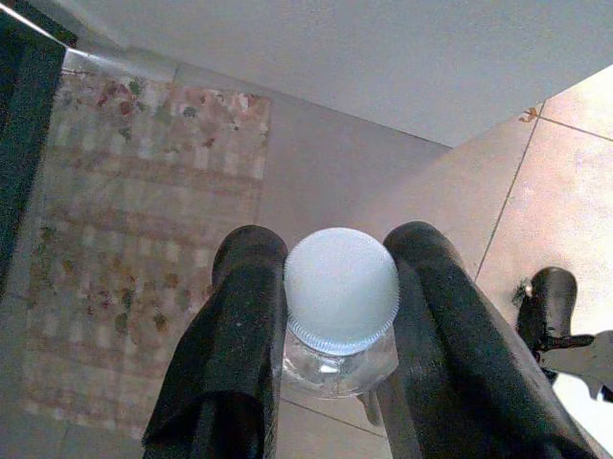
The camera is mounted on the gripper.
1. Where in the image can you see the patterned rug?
[124, 239]
